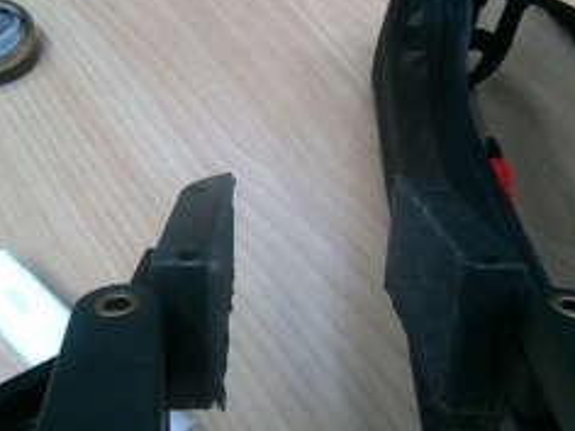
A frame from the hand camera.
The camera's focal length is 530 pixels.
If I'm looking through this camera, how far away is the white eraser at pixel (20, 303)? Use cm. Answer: 16.4 centimeters
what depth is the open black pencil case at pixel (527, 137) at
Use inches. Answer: 10.1 inches
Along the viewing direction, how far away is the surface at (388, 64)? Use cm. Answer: 20.5 centimeters
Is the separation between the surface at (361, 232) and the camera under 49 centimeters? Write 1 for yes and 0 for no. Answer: 1
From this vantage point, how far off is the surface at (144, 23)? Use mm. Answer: 273 millimeters
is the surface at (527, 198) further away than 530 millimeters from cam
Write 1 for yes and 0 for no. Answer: 0
